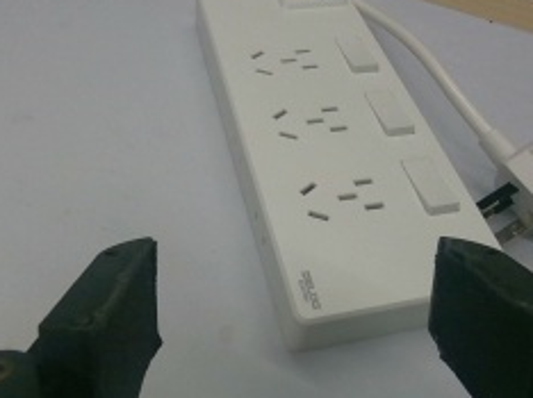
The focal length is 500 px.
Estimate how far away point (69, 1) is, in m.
0.307
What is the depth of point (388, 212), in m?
0.193
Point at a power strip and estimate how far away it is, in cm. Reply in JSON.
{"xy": [356, 196], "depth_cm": 19.7}
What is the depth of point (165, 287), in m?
0.197
